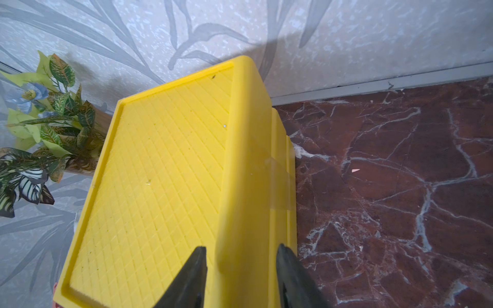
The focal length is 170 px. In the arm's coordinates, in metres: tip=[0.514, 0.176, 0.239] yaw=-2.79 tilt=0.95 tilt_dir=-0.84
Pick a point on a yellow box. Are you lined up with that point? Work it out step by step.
Yellow box: at (194, 179)
Spot straight below the gripper: (304, 240)
Error right in the image ≈ -0.048 m
Error up in the image ≈ 0.047 m
Image right, in the arm's axes = (cos(yaw), sin(yaw)) = (cos(-2.79), sin(-2.79)) = (-0.939, -0.344)
Image up, in the arm's axes = (-sin(yaw), cos(yaw)) = (0.344, -0.939)
Move = error right * image right + error up * image up = -0.048 * (-0.939, -0.344) + 0.047 * (0.344, -0.939) = (0.061, -0.028) m
Goal = tip + move = (0.514, 0.176) + (0.061, -0.028) = (0.575, 0.148) m
Length of the move = sqrt(0.061^2 + (-0.028)^2) = 0.067 m
Lined up (within 0.02 m)? 0.067 >= 0.02, so no
